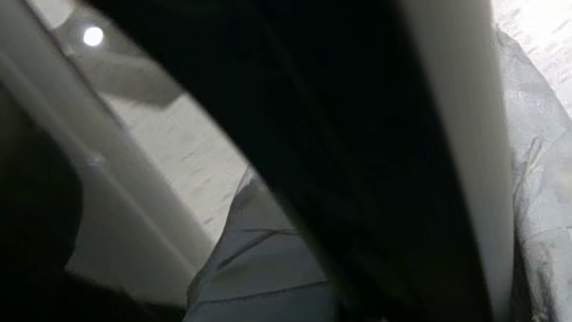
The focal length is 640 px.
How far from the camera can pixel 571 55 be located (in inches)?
10.84

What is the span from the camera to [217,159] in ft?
1.02

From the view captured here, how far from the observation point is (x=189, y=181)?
0.31 meters

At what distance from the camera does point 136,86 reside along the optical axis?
0.34 m
